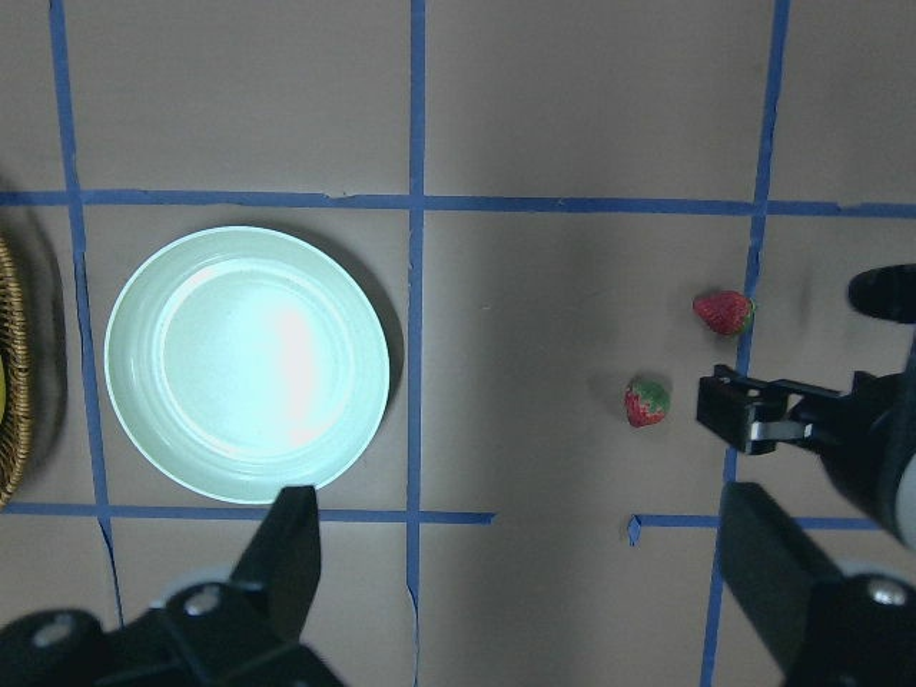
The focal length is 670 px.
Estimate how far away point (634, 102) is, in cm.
45.1
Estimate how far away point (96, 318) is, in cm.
48.3
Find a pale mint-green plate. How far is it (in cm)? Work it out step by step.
Pixel: (246, 351)
Endpoints: (114, 403), (378, 323)
Apparent size = √((378 − 114)² + (403 − 323)²) = 276 px
Real size ≈ 19.7 cm
Distance = focal length × real size / apparent size = 670 × 19.7 / 276 = 47.8 cm
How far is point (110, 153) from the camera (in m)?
0.459
